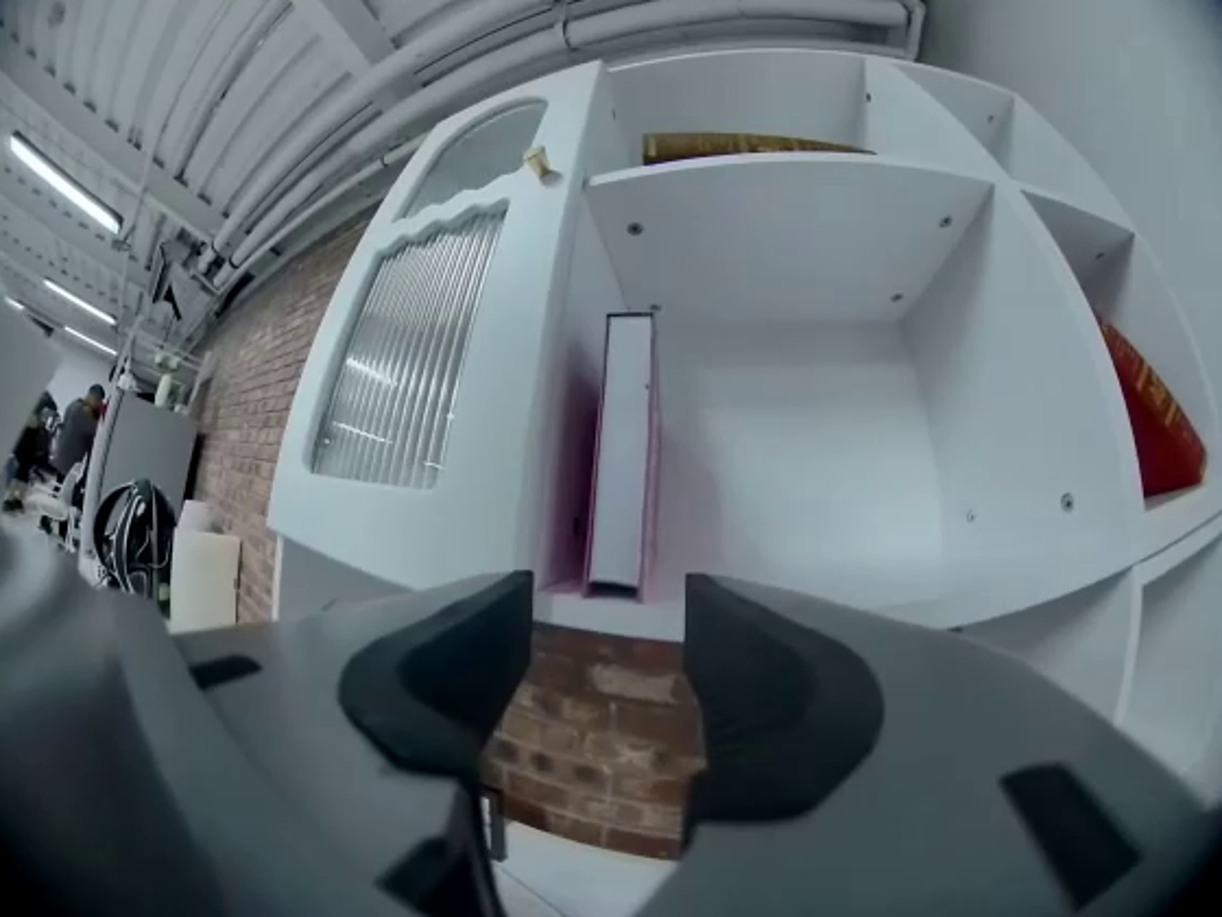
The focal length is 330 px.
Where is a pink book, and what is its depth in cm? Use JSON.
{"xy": [623, 450], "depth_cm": 17.5}
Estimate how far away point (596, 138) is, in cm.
29.7
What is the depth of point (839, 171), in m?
0.200
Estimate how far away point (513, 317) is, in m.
0.199
